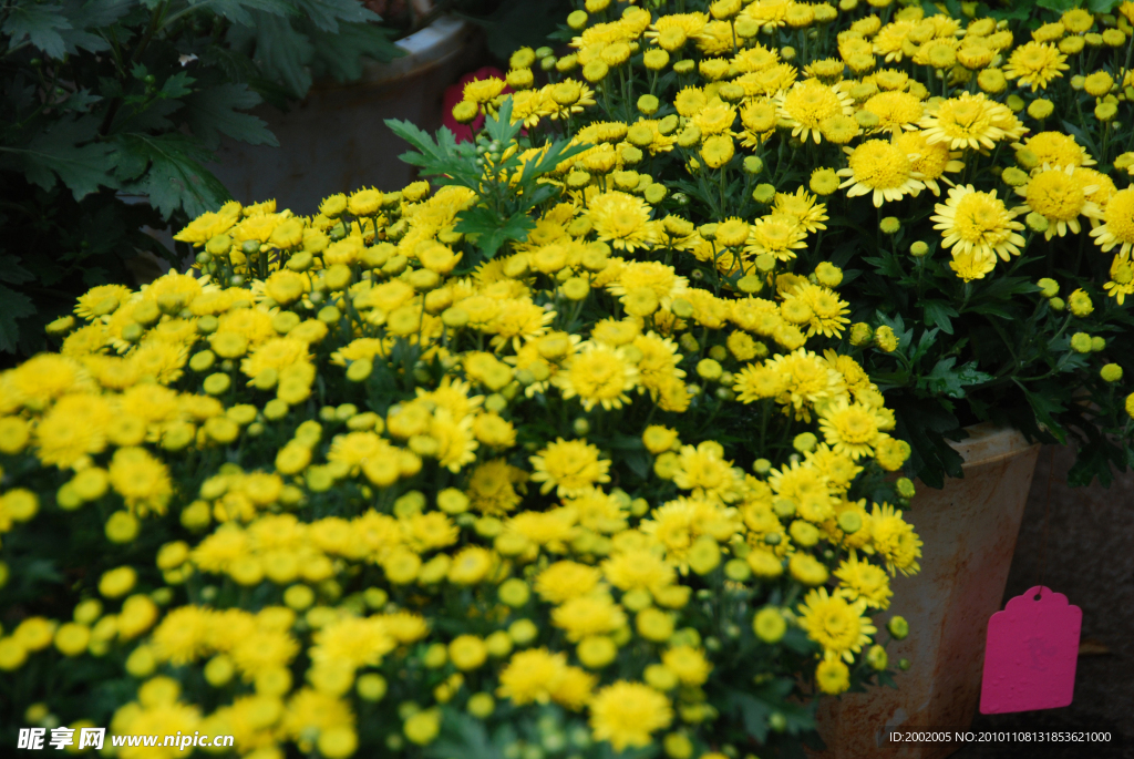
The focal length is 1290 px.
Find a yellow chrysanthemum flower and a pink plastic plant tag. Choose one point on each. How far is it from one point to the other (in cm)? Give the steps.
Yellow chrysanthemum flower: at (978, 224), depth ≈ 58.4 cm
Pink plastic plant tag: at (1031, 654), depth ≈ 63.1 cm
Gap across the image ≈ 20.8 cm
Depth gap = 63.1 - 58.4 = 4.7 cm
Total distance = √(gap across the image² + depth gap²) = √(20.8² + 4.7²) = 21.3 cm
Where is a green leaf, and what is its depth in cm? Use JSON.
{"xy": [177, 175], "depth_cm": 71.2}
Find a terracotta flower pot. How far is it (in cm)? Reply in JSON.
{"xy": [944, 604], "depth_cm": 69.2}
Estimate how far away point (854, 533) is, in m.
0.516
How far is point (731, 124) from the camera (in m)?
0.621
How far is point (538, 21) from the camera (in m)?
0.934
